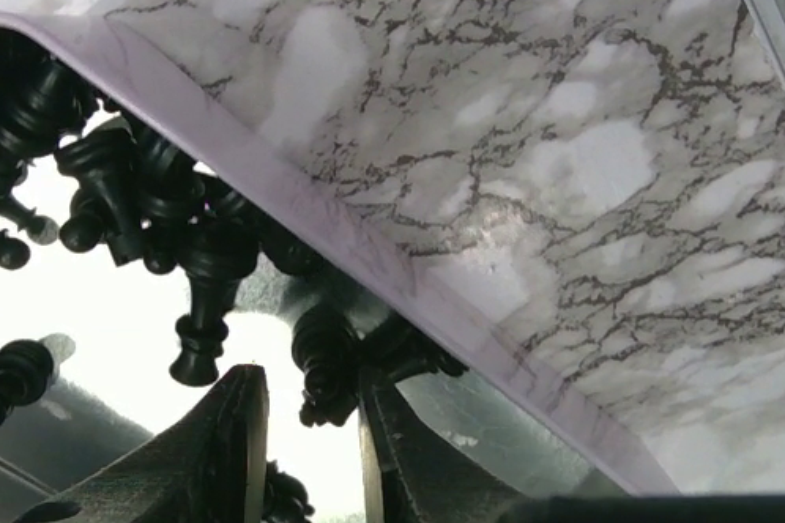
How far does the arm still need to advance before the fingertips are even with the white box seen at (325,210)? Roughly 3.2 centimeters.
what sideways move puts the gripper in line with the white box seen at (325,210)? Right by 0.3 centimeters.
